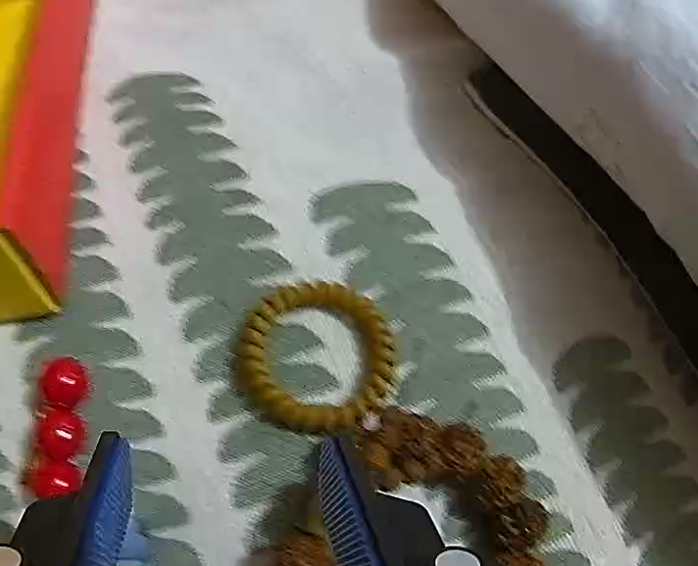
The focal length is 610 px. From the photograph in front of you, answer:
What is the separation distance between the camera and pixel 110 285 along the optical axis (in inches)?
8.95

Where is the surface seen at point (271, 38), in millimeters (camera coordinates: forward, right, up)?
(306, -37, 131)

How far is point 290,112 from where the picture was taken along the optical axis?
28.1cm

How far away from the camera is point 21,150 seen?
7.43 inches

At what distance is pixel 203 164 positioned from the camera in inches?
10.18

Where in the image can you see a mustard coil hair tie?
[314,368]

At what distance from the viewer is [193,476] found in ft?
0.65

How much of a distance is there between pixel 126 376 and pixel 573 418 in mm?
173

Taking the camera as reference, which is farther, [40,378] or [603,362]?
[603,362]

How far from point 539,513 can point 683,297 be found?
132mm

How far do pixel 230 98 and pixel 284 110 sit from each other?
2.7 centimetres

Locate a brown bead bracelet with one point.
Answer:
(446,513)

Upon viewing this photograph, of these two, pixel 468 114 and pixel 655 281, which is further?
pixel 468 114

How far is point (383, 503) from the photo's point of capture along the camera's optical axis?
95mm

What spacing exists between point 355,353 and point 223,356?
0.05 meters

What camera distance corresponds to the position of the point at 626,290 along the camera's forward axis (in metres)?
0.26

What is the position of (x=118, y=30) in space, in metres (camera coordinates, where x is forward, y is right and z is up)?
(0.307, -0.126, 0.146)

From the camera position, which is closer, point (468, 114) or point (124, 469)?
point (124, 469)

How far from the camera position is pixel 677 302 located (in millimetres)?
255
